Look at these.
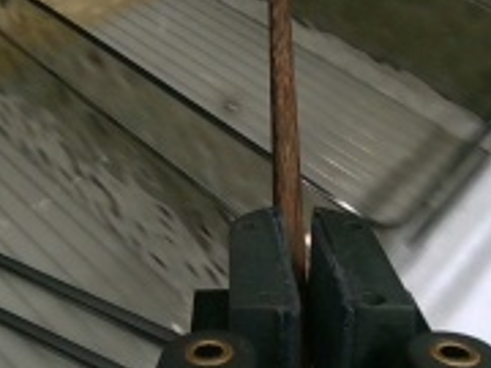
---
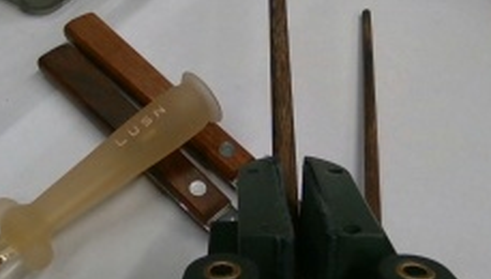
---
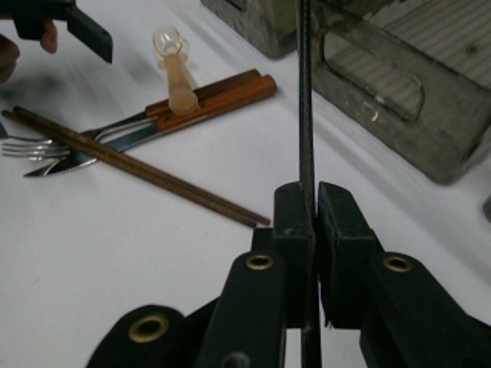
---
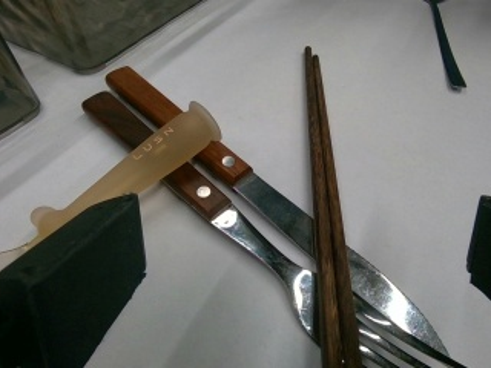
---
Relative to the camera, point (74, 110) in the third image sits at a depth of 30.3 centimeters.
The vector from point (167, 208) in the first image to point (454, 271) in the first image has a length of 14.0 centimeters.
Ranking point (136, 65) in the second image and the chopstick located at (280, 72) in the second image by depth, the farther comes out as point (136, 65) in the second image.
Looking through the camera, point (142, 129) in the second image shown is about 15.0 centimeters away.
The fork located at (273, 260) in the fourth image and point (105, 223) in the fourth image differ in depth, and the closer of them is point (105, 223) in the fourth image.
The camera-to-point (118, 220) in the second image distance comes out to 15.7 centimeters.
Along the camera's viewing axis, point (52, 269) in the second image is 14.4 centimeters out.
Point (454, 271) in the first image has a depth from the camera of 27.0 centimeters.
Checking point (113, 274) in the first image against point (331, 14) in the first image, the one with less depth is point (113, 274) in the first image.
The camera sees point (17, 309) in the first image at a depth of 23.7 centimeters.
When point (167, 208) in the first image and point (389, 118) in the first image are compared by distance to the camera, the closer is point (167, 208) in the first image.
